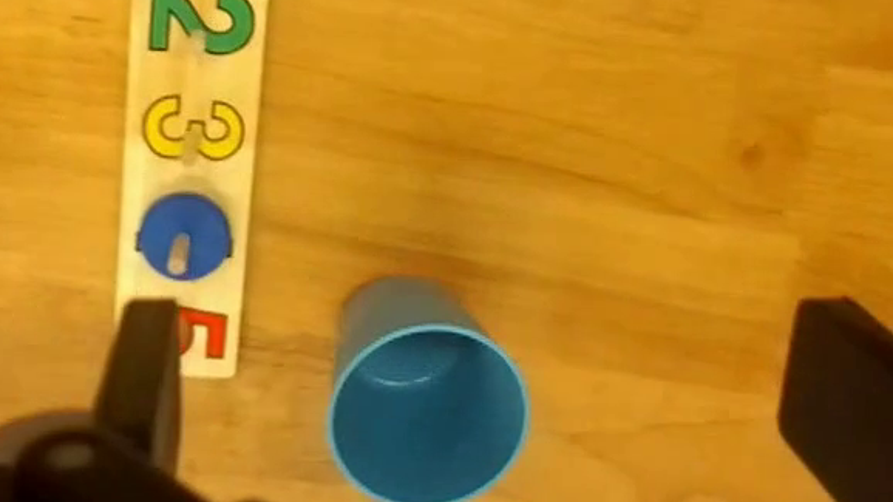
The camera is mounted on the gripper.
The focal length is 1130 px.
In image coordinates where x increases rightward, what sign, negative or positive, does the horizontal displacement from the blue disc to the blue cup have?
positive

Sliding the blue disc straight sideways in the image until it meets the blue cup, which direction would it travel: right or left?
right

